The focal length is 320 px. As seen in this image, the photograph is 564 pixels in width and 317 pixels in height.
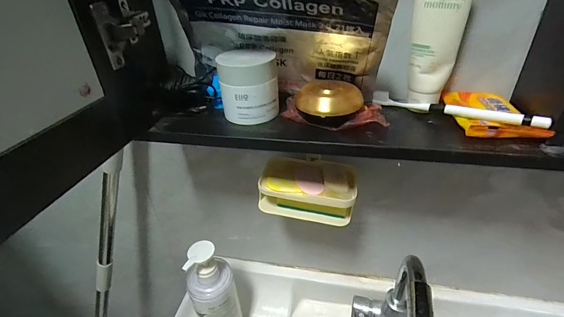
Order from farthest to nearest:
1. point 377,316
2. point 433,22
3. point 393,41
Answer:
point 377,316, point 393,41, point 433,22

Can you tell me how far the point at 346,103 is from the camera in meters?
0.361

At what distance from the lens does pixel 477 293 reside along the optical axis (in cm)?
59.8

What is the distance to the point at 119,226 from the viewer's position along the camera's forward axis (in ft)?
2.382

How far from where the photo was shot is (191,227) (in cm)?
64.2

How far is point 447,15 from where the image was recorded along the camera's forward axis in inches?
13.00

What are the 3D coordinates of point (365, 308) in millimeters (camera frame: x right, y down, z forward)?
(152, 272, 573)

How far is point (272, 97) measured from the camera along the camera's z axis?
0.382 metres

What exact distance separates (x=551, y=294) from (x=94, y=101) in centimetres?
78.9

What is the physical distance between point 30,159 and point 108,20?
0.151 m

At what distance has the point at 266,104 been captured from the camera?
0.375 metres

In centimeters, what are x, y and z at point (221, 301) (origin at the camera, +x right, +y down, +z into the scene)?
(-10.0, 23.8, 52.3)

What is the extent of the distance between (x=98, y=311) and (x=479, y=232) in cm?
83.3

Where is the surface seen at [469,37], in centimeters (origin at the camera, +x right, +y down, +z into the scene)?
(21.8, -14.1, 36.8)

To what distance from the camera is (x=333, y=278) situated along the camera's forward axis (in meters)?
0.656

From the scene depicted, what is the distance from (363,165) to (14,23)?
1.597 feet

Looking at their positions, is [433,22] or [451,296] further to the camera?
[451,296]

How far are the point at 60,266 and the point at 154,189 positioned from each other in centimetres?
94.8

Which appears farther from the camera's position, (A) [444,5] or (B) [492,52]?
(B) [492,52]

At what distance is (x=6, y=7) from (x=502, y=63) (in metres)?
0.507

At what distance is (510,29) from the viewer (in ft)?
1.156

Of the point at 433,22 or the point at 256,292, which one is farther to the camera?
the point at 256,292

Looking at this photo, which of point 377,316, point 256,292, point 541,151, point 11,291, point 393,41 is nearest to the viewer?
point 541,151
